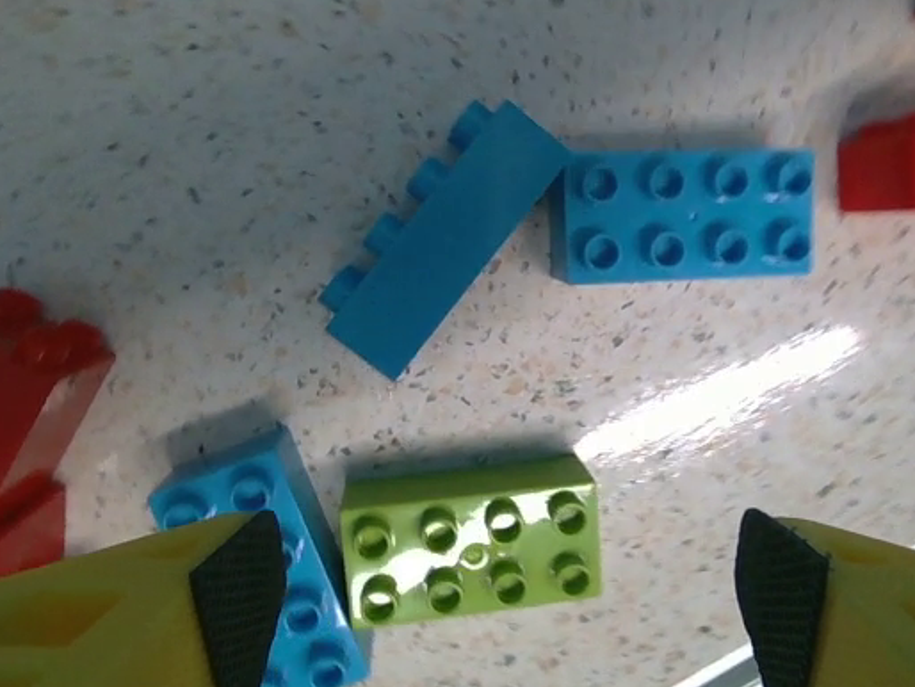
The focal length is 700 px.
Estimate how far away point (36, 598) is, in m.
0.068
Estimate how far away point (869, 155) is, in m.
0.177
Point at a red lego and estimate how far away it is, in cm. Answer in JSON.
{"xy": [16, 378], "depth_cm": 14.2}
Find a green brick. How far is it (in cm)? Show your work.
Position in the image: (469, 541)
Edge pixels: (345, 556), (596, 526)
Size in the image = √((596 - 345)² + (556 - 526)²) = 253 px
Real size ≈ 6.2 cm
Depth = focal length × real size / size in the image = 700 × 6.2 / 253 = 17.2 cm
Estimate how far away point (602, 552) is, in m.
0.196
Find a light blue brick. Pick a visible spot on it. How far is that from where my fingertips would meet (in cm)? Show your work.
Where the fingertips would meet: at (511, 550), depth ≈ 9.3 cm
Light blue brick: at (634, 216), depth ≈ 16.6 cm
Ahead = object depth - fingertip depth = 16.6 - 9.3 = 7.3 cm
Right of the fingertips ≈ 3.1 cm
Down from the fingertips ≈ -5.3 cm
Distance = √(ahead² + right² + down²) = √(7.3² + 3.1² + (-5.3)²) = 9.5 cm
